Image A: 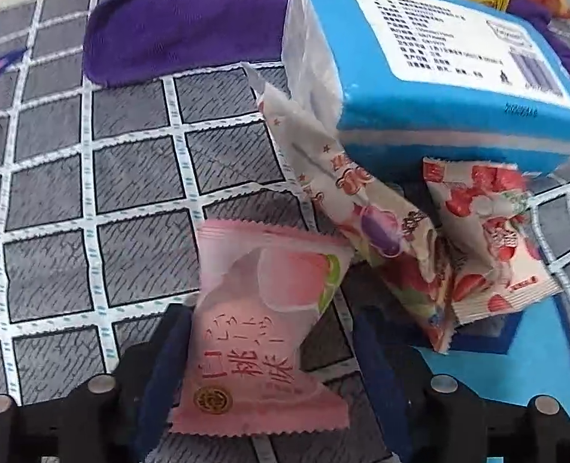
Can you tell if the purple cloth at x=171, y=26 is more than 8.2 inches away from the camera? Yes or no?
No
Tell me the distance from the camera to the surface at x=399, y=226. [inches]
4.6 inches
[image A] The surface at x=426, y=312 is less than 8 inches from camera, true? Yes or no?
Yes
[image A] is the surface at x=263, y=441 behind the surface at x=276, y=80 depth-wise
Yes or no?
No
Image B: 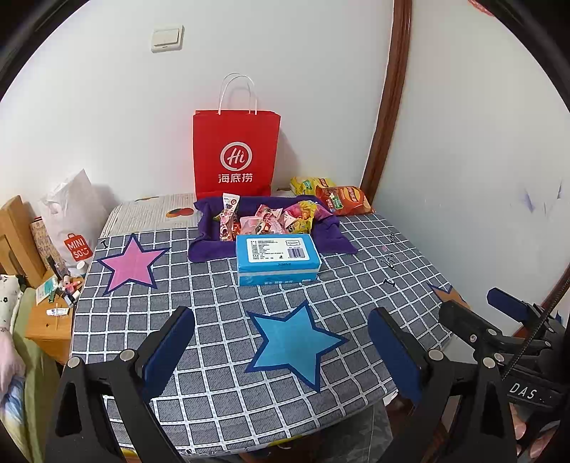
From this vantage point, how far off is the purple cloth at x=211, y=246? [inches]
17.3 inches
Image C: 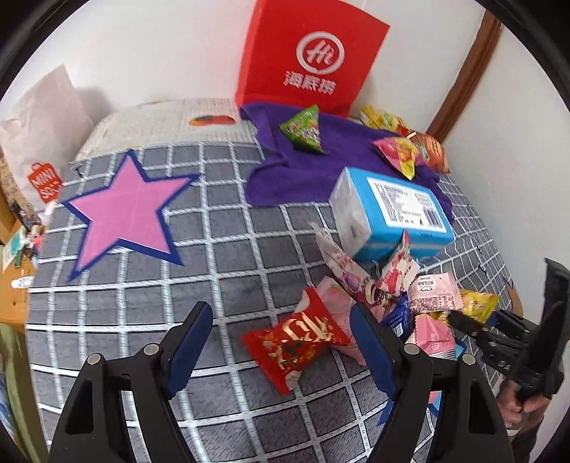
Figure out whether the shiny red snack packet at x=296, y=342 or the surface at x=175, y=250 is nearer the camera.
The shiny red snack packet at x=296, y=342
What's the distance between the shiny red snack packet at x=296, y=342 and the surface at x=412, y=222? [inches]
6.6 inches
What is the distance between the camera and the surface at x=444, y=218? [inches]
9.1 inches
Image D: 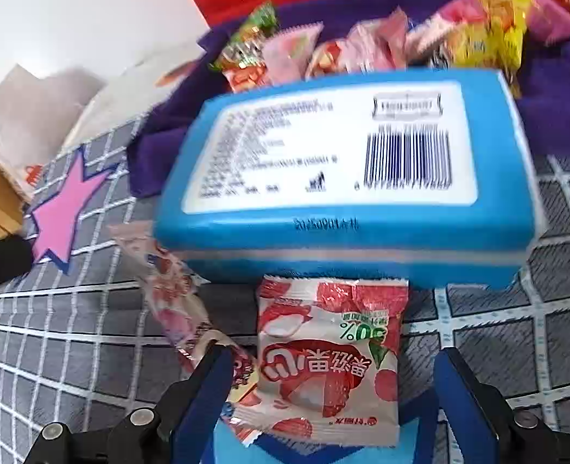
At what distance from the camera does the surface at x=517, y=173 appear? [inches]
3.6 inches
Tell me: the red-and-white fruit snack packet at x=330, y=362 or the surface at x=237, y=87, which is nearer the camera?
The red-and-white fruit snack packet at x=330, y=362
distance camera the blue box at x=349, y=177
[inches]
4.4 inches
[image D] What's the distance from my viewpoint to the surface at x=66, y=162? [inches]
14.5 inches
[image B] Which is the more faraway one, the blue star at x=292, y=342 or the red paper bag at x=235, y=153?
The red paper bag
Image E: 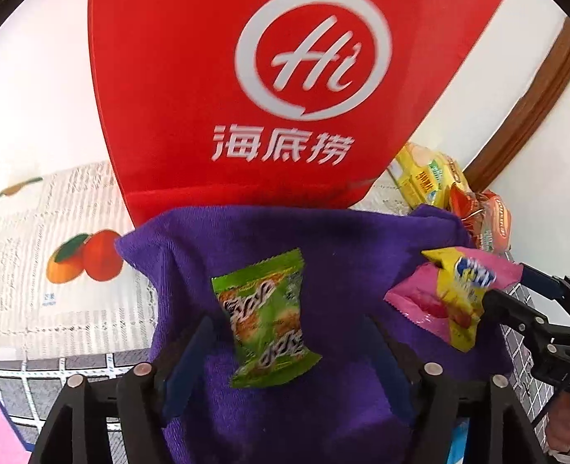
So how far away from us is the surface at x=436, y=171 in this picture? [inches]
11.5 inches
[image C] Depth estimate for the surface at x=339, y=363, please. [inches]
6.4 inches
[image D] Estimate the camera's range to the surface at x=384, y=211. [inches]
4.0 inches
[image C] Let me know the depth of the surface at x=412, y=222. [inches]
7.9 inches
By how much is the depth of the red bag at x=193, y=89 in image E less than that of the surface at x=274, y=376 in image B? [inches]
6.8 inches
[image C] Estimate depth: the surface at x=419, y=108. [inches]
20.0 inches
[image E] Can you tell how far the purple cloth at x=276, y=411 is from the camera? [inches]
5.6 inches
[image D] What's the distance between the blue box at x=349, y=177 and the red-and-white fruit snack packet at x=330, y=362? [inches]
2.8 inches
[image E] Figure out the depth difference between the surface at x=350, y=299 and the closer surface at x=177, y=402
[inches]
5.6 inches
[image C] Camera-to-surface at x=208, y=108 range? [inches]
13.7 inches
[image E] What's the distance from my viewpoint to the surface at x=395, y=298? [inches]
8.4 inches
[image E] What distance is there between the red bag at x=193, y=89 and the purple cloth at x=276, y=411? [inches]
7.9 inches
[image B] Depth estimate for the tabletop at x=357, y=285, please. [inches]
17.8 inches
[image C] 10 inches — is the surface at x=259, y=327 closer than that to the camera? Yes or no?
Yes
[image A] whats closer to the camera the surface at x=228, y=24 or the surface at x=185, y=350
The surface at x=185, y=350
